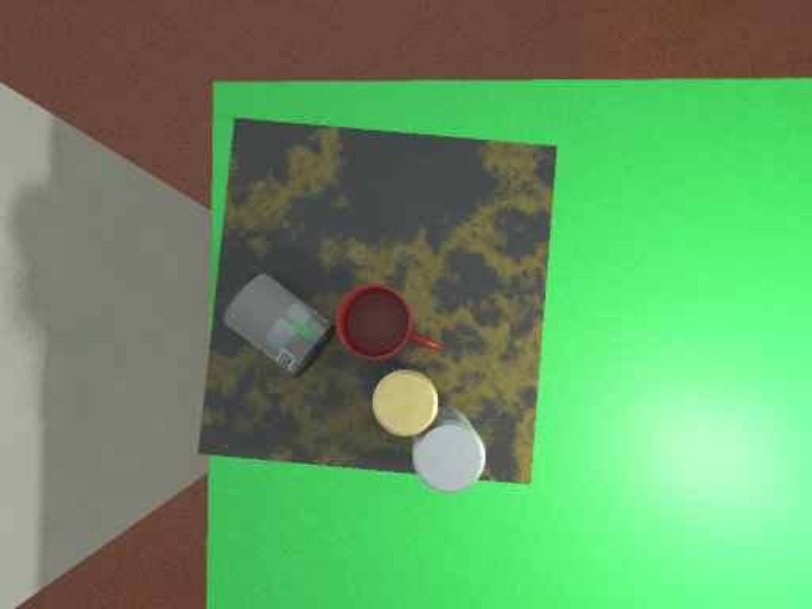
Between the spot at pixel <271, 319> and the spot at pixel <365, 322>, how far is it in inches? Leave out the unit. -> 4.7
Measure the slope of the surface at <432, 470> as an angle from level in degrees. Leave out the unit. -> 1
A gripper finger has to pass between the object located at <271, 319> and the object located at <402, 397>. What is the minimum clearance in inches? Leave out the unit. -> 3.0
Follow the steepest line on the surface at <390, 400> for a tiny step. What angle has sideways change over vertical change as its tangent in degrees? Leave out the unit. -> 90
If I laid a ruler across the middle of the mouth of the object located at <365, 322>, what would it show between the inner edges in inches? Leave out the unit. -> 3.0
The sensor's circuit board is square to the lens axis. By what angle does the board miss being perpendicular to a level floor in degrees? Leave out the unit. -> 87
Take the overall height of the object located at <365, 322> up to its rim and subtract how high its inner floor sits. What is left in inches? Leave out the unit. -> 2.5
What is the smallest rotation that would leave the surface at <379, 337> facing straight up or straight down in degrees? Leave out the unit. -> 0
